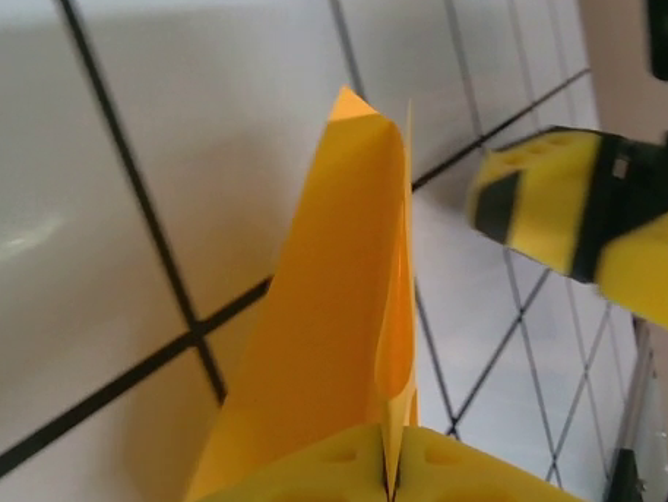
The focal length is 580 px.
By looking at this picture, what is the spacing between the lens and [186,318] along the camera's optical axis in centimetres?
14.0

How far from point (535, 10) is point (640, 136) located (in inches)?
10.31

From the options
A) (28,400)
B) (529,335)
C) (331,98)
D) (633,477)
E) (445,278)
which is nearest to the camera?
(28,400)

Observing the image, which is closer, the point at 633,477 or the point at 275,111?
the point at 275,111

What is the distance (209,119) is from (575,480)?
35.0 cm

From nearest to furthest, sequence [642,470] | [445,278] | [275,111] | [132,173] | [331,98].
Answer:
[132,173] → [275,111] → [331,98] → [445,278] → [642,470]

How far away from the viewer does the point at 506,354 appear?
0.295 meters

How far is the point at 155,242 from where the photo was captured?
0.135 meters

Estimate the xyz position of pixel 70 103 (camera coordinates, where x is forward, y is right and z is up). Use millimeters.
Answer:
(122, -53, 30)

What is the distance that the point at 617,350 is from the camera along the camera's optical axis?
1.670ft

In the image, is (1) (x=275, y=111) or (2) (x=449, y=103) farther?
(2) (x=449, y=103)

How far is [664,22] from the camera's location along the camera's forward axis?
0.620 feet

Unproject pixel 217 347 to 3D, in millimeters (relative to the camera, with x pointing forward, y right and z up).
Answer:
(146, -29, -24)

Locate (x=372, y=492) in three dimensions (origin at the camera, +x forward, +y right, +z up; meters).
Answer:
(0.069, 0.005, -0.029)

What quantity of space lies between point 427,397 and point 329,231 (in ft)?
0.421

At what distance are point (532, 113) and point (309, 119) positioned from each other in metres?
0.234

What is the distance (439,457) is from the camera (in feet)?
0.257

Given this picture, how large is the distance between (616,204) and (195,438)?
185 mm

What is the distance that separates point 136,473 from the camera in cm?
12.6

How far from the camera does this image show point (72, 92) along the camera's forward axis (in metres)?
0.122

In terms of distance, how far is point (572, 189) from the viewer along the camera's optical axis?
0.709ft

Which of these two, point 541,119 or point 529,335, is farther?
point 541,119

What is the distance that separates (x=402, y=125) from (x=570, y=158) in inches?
2.60
